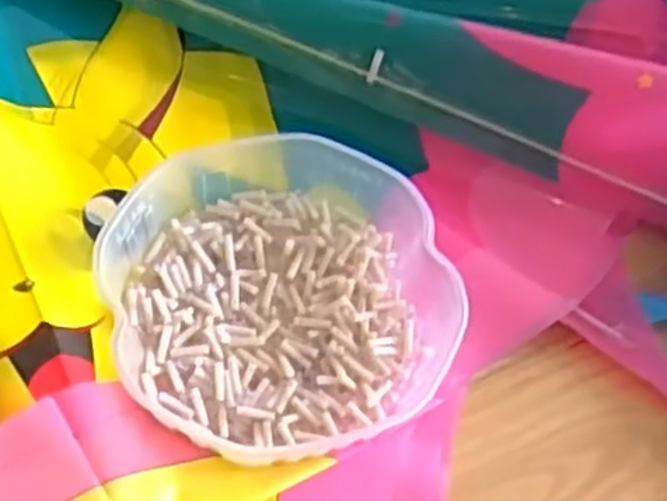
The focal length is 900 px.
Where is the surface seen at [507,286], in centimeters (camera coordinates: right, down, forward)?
(8.7, 1.9, 45.8)

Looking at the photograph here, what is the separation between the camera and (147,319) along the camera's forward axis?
1.349ft

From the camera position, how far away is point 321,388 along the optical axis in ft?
1.34

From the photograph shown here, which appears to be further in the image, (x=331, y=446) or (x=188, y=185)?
(x=188, y=185)

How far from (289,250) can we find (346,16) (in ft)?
0.44

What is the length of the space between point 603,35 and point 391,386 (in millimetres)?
256

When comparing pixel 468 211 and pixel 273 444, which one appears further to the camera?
pixel 468 211

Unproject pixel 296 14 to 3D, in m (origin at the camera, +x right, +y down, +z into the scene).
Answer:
(-0.020, -0.127, 0.492)

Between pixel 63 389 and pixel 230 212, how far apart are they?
11.9cm

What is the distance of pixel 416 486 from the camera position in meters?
0.40

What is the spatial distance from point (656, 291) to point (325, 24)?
0.730 ft

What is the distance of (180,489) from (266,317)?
0.298 feet

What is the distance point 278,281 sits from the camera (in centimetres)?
43.2

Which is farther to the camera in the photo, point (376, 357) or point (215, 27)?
point (215, 27)

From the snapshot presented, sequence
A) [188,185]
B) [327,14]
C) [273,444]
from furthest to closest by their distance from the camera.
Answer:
[327,14] → [188,185] → [273,444]

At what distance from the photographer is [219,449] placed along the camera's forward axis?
1.262ft

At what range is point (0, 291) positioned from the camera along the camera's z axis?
1.310 ft

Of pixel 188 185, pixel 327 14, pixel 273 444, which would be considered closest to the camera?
pixel 273 444

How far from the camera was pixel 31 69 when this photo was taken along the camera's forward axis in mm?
486

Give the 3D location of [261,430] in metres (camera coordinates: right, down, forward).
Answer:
(-0.032, 0.079, 0.391)

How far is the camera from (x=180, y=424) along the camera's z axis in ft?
1.27

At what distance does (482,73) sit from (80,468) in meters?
0.28

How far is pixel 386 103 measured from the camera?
0.49m
